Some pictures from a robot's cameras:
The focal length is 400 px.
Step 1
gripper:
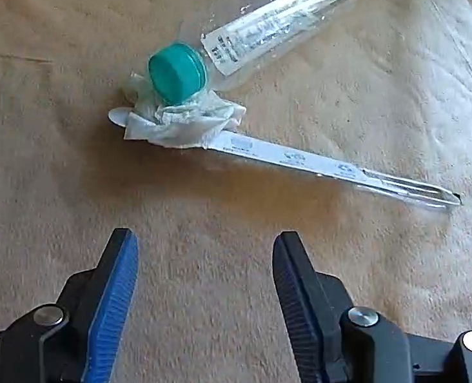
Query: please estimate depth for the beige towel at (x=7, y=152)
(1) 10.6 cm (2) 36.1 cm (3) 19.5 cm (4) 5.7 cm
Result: (3) 19.5 cm
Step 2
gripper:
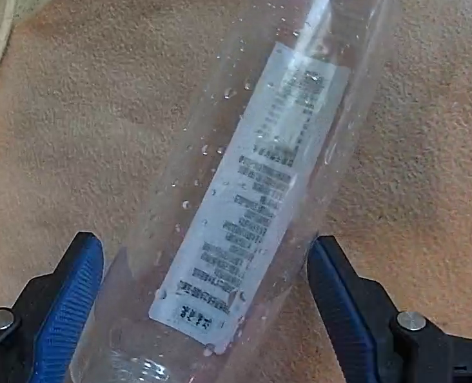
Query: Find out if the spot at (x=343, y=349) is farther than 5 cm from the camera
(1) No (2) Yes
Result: (2) Yes
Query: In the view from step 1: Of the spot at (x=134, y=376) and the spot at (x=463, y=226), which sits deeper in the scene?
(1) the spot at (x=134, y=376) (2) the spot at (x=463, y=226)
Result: (2) the spot at (x=463, y=226)
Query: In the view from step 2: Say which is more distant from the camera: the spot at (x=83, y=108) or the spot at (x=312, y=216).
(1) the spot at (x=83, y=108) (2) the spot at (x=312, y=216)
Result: (1) the spot at (x=83, y=108)
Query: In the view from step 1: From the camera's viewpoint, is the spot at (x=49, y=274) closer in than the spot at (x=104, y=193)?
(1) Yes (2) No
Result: (1) Yes
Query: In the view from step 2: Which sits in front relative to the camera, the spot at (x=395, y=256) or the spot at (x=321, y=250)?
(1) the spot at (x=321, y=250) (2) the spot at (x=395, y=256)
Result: (1) the spot at (x=321, y=250)
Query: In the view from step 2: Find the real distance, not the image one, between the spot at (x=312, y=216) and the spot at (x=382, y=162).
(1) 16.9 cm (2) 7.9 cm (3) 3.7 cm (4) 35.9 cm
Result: (3) 3.7 cm
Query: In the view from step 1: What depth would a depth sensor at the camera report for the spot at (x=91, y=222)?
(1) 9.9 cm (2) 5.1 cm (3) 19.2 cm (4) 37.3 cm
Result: (3) 19.2 cm
